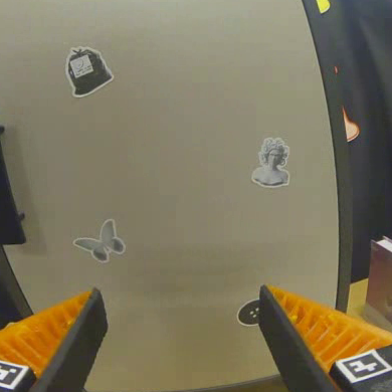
How far is the cabinet door near 151,127 from where the picture was taken? Give it in inches. -> Maybe 11.2 inches.
Given the spot at 196,380 and the butterfly near 100,241, return the one closer to the camera. -> I'd say the butterfly near 100,241.
How much distance separates the camera from the spot at 75,136? Give it in inches. -> About 11.1 inches.
Please report the distance between the lens and the bust near 272,164. Give it in inches. -> 11.8 inches from the camera.
Kindly provide the distance between the bust near 272,164 and the cabinet door near 151,127. Give it in inches. -> About 4.7 inches apart.
camera to the spot at 297,96 distance pls
Give it in inches. -> That's 11.3 inches.
How far into the scene is the spot at 343,191, counting from the camera? Give it in inches. -> Roughly 12.3 inches from the viewpoint.
